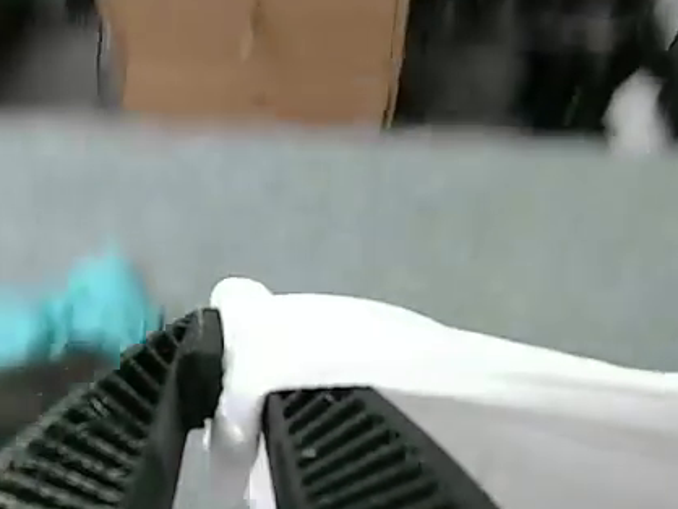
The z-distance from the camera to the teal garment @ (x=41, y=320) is 0.45 meters.
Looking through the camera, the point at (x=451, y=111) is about 1.43 meters away.
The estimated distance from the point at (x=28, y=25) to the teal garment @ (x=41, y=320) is 1.43 meters.
